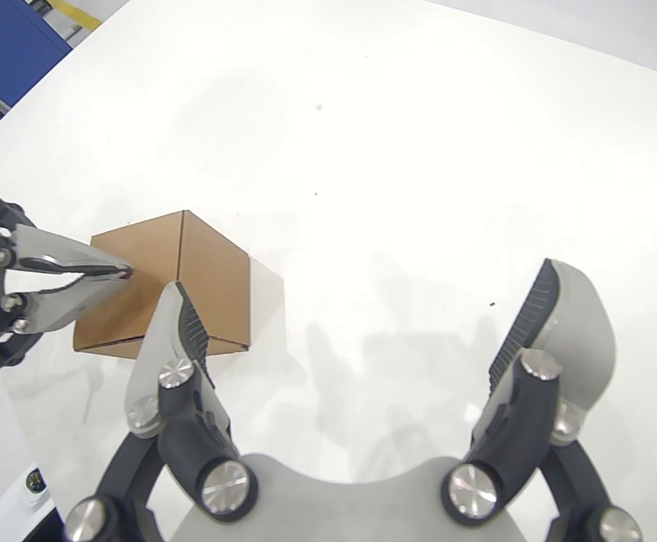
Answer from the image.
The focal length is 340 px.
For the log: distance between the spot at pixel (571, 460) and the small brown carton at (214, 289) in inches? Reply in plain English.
A straight line from the spot at pixel (571, 460) to the small brown carton at (214, 289) would be 8.2 in long.
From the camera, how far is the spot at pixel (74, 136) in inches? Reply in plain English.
The distance between the camera and the spot at pixel (74, 136) comes out to 17.6 in.
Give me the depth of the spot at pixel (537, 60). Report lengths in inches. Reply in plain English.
By my estimate, the spot at pixel (537, 60) is 11.1 in from the camera.
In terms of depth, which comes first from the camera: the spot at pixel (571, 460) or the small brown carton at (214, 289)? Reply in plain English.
Between the spot at pixel (571, 460) and the small brown carton at (214, 289), the one more in the foreground is the spot at pixel (571, 460).
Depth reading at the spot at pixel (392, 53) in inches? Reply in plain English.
Looking through the camera, the spot at pixel (392, 53) is about 13.3 in away.
